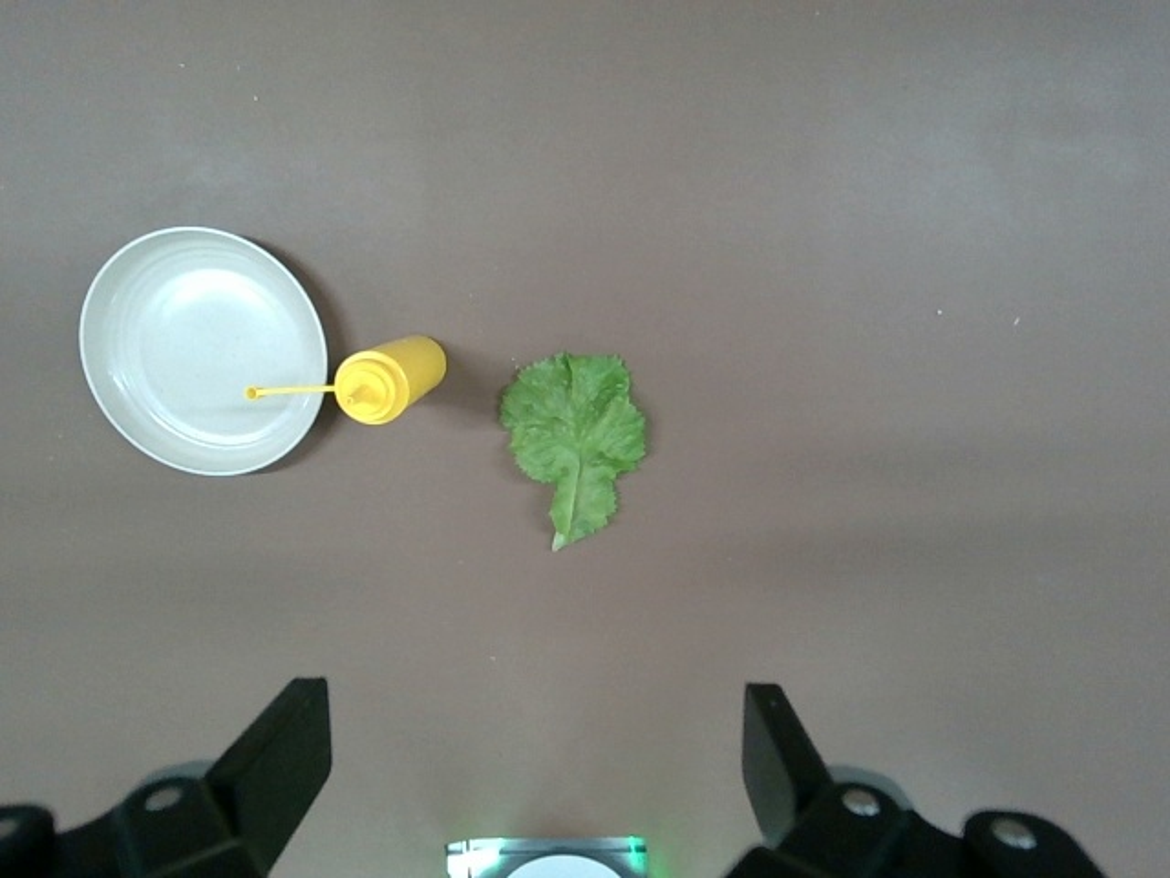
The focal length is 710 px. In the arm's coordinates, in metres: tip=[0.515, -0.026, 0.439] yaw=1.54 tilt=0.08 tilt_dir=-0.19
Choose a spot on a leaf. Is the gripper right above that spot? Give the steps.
Leaf: at (574, 425)
Where the gripper would land: (577, 416)
Offset right in the image ≈ -0.002 m
Offset up in the image ≈ -0.007 m
Image right, in the arm's axes = (cos(yaw), sin(yaw)) = (cos(1.54), sin(1.54)) = (0.031, 1.000)
Image up, in the arm's axes = (-sin(yaw), cos(yaw)) = (-1.000, 0.031)
Move = offset right × image right + offset up × image up = -0.002 × (0.031, 1.000) + (-0.007) × (-1.000, 0.031) = (0.007, -0.002) m
Target = tip + move = (0.515, -0.026) + (0.007, -0.002) = (0.522, -0.028) m
Length of the move = √(0.007² + (-0.002)²) = 0.007 m
Lined up (within 0.02 m)? 0.007 < 0.02, so yes
